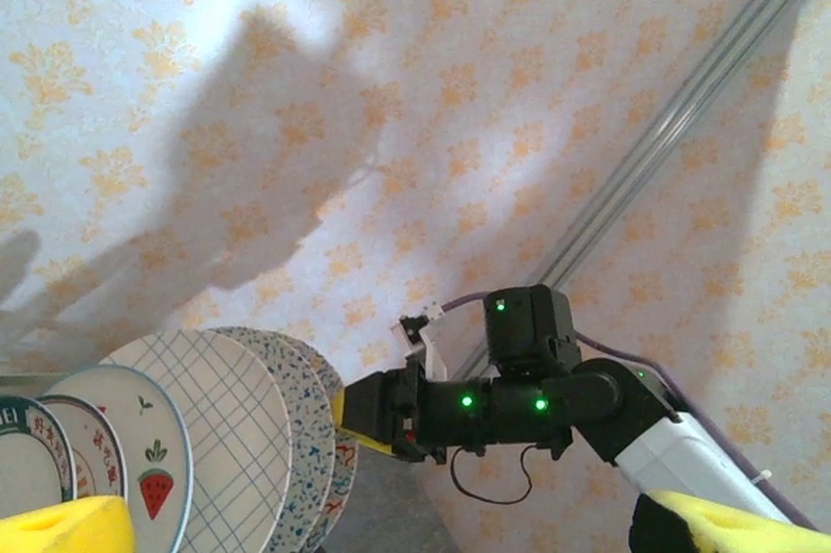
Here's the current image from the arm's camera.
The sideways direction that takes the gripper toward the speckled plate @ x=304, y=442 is left.
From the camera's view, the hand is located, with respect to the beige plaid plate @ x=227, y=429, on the right.
